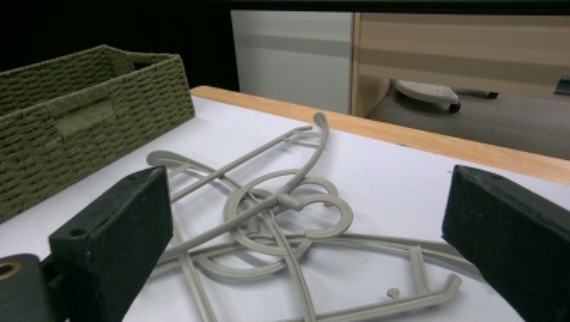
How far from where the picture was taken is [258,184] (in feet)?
1.334

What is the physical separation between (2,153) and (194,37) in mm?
1216

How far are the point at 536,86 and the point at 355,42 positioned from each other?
28.66 inches

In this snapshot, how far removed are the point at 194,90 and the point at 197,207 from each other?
0.443 metres

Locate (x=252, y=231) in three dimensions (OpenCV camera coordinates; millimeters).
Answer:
(-35, 75, 328)

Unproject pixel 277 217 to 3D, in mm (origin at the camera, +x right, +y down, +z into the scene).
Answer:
(-8, 65, 352)

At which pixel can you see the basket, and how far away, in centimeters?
(73, 131), 41.7 centimeters

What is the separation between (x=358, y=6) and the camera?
983 mm

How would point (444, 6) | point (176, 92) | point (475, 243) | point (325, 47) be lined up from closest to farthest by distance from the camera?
point (475, 243) → point (176, 92) → point (444, 6) → point (325, 47)

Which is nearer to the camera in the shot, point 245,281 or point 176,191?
point 245,281

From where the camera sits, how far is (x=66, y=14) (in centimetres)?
96.8

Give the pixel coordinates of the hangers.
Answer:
(277, 208)

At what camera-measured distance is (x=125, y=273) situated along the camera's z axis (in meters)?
0.068

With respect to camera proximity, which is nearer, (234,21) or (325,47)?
(325,47)

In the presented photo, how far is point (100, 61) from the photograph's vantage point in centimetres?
63.2

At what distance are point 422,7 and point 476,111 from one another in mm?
1056

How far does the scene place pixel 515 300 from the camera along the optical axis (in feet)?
0.241

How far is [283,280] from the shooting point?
28.3 cm

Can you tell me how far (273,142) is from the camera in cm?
46.9
